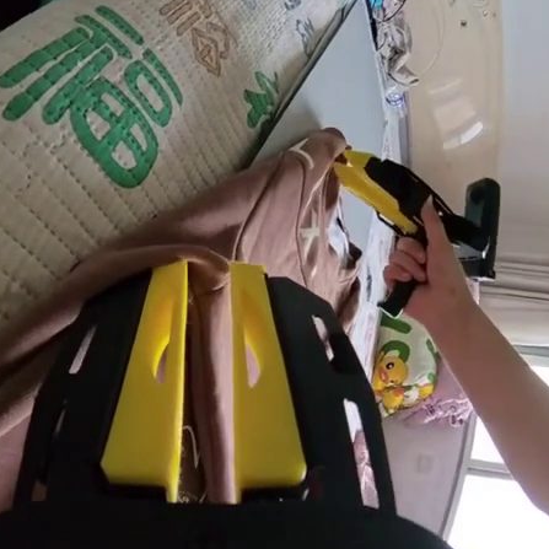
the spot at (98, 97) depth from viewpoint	15.1 cm
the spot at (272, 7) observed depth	34.4 cm
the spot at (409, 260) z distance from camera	37.7 cm
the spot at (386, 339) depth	146.3 cm
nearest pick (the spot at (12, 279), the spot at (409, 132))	the spot at (12, 279)
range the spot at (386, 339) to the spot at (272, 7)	135.2 cm
